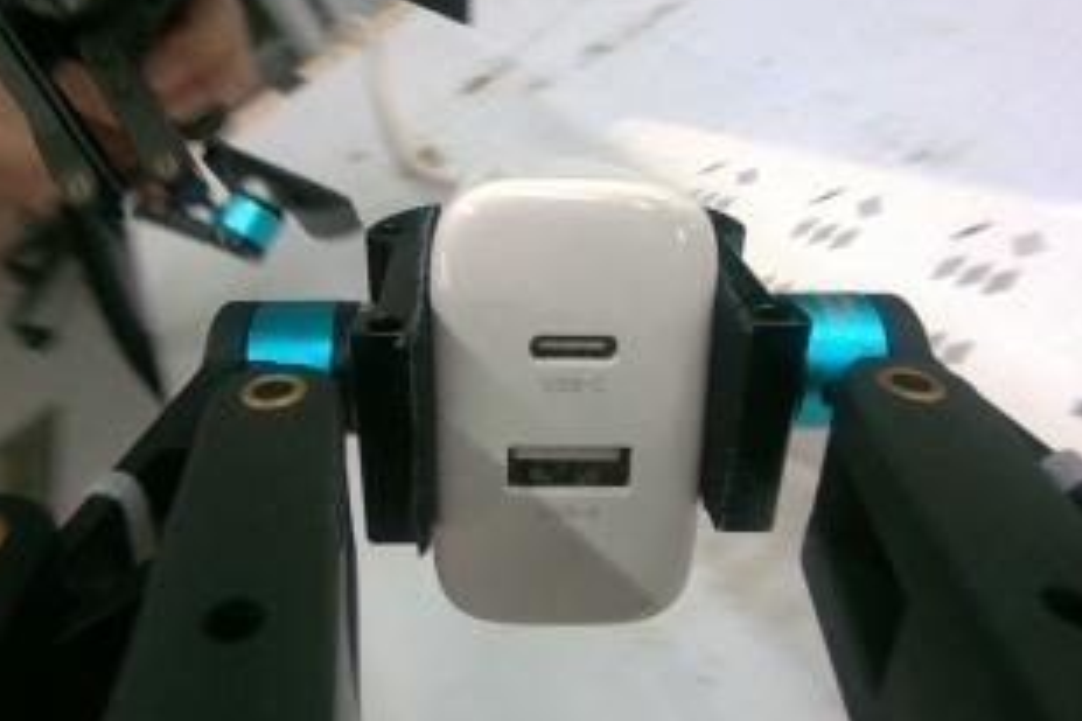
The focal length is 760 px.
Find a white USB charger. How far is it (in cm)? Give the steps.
Location: (576, 397)
Edge pixels: (562, 620), (577, 179)
Span in the image = √((577 − 562)² + (620 − 179)²) = 441 px
Actual span ≈ 5.7 cm
Distance = focal length × actual span / span in the image = 760 × 5.7 / 441 = 9.8 cm
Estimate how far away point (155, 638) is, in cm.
4.9
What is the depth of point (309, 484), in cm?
6.3
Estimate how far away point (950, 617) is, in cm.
5.4
